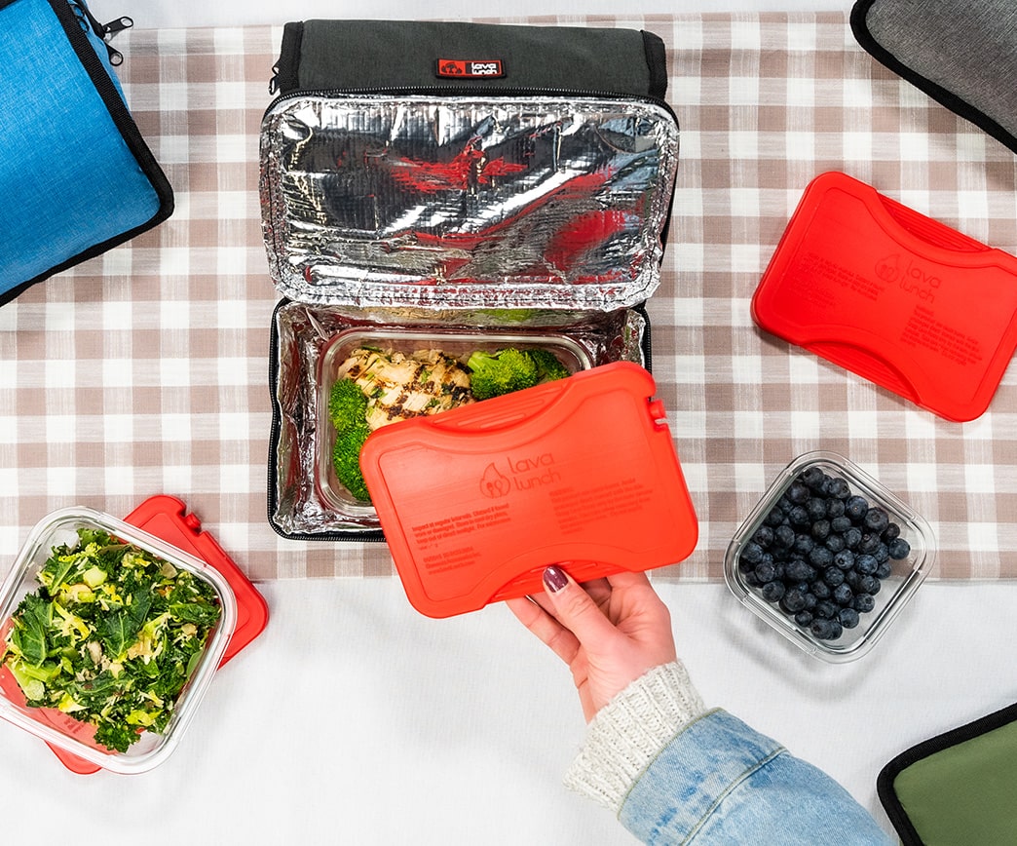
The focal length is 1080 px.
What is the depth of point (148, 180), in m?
0.740
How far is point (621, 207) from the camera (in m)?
0.672
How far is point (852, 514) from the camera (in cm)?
75.9
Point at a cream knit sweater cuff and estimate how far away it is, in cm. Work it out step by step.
Position in the image: (631, 733)
Endpoints: (581, 792), (687, 672)
Span in the image = √((687 - 581)² + (792 - 672)²) = 160 px
Actual span ≈ 9.7 cm
Distance = focal length × actual span / span in the image = 1080 × 9.7 / 160 = 65.5 cm
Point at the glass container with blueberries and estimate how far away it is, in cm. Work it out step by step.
Position in the image: (828, 556)
Endpoints: (802, 647), (854, 464)
Span in the image = √((854 - 802)² + (647 - 464)²) = 190 px
Actual span ≈ 13.5 cm
Distance = focal length × actual span / span in the image = 1080 × 13.5 / 190 = 76.7 cm
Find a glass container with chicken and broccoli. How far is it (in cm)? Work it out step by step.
Position in the image: (416, 390)
Endpoints: (317, 431), (560, 335)
Span in the image = √((560 - 317)² + (431 - 335)²) = 261 px
Actual span ≈ 18.2 cm
Distance = focal length × actual span / span in the image = 1080 × 18.2 / 261 = 75.3 cm
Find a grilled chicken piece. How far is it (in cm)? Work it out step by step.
Position in the image: (407, 383)
Endpoints: (337, 376), (469, 387)
Span in the image = √((469 - 337)² + (387 - 376)²) = 132 px
Actual span ≈ 9.1 cm
Distance = focal length × actual span / span in the image = 1080 × 9.1 / 132 = 74.5 cm
